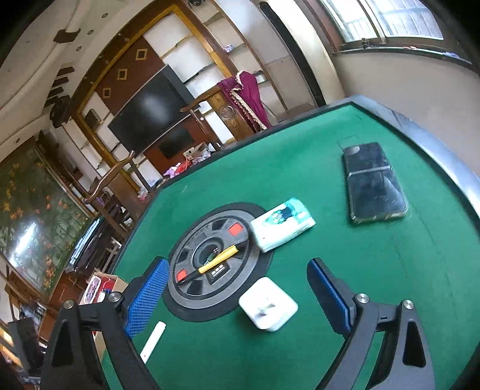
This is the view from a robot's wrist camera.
1. Give me the depth of the black phone. A rough figure will do.
Looks like 21 cm.
2. What's farther from the viewpoint: the white charger block or the yellow pen?
The yellow pen is the farther one.
3. What's the camera's distance to the tissue pack? A rough figure will do.
Depth: 24 cm.
4. Roughly how long would you say the tissue pack is? A rough figure will do.
Looks like 8 cm.
